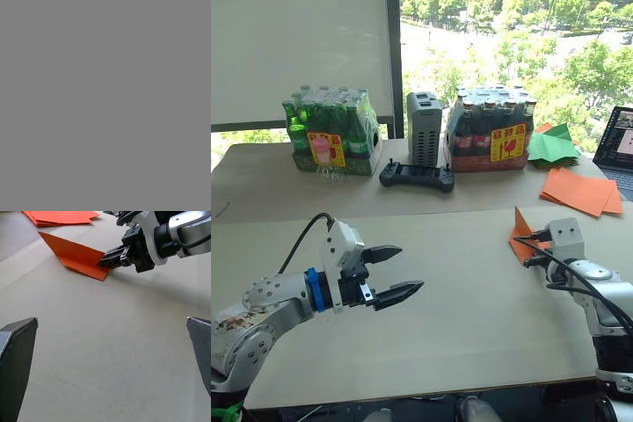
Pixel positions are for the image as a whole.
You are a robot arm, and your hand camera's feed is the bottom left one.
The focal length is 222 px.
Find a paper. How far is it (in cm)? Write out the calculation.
Location: (76, 255)
Edge pixels: (68, 267), (77, 243)
Apparent span = √((77 - 68)² + (267 - 243)²) = 26 px
Real span ≈ 4.6 cm
Distance = focal length × real span / apparent span = 222 × 4.6 / 26 = 39.3 cm
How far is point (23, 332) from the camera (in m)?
0.083
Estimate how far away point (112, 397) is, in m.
0.218
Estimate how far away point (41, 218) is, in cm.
53.6
